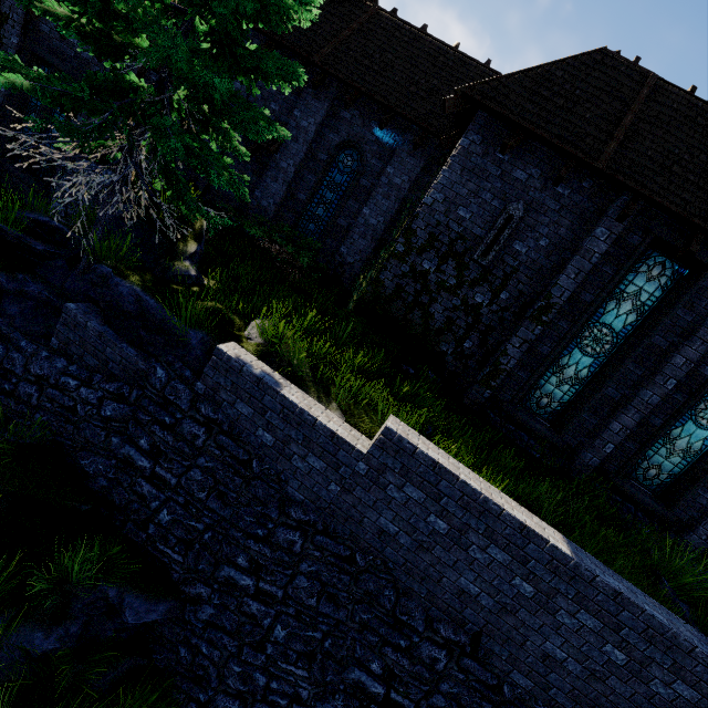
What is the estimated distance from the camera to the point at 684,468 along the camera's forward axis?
28.1 feet

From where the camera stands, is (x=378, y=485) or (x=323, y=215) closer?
(x=378, y=485)

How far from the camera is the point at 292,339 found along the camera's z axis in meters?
7.45

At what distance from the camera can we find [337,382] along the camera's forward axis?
6664 millimetres

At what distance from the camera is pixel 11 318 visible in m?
7.14

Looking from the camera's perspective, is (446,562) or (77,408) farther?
(77,408)

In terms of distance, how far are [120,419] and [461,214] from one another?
28.4ft

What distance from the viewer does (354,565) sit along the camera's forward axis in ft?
19.1

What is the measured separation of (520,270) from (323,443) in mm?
6525

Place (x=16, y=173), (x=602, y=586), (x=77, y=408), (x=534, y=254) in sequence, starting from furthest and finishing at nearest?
(x=16, y=173)
(x=534, y=254)
(x=77, y=408)
(x=602, y=586)

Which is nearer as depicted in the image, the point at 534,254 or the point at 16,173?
the point at 534,254

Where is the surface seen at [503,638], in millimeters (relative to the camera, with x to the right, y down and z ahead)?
(2302, 4375, 5438)

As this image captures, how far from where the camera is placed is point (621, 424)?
8.32 metres

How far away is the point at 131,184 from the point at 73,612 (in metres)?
7.76

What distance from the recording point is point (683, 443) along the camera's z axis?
8477 mm

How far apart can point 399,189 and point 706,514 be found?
12.0 meters

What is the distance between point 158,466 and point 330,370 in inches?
139

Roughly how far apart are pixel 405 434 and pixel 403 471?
570 mm

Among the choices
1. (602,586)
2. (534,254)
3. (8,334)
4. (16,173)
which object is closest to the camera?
(602,586)

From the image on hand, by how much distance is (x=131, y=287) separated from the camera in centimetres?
660

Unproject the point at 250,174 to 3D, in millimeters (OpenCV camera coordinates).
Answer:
(-3835, -6665, 13125)

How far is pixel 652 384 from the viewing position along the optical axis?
26.4 ft

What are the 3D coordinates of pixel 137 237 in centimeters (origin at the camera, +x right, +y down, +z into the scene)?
(-471, -254, 770)
